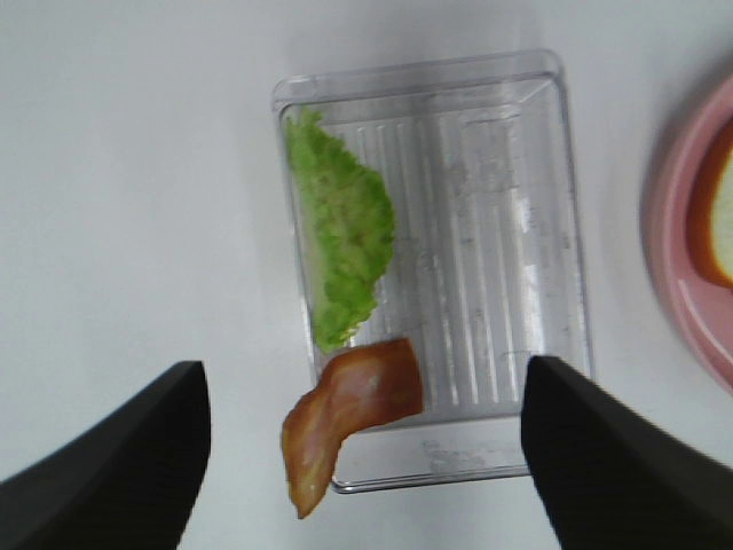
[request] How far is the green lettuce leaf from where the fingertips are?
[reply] about 184 millimetres
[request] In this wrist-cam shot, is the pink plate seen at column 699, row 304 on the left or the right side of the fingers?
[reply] right
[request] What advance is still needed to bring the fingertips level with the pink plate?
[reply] about 173 millimetres
